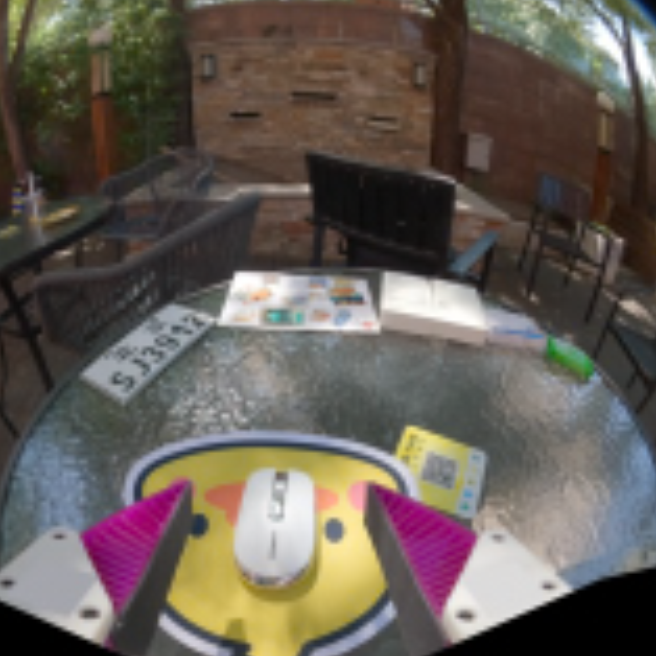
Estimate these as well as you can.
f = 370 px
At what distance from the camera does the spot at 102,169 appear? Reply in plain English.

2655 mm, roughly.

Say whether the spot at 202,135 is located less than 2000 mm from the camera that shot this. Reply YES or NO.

NO

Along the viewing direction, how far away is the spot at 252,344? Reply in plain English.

433 mm from the camera.

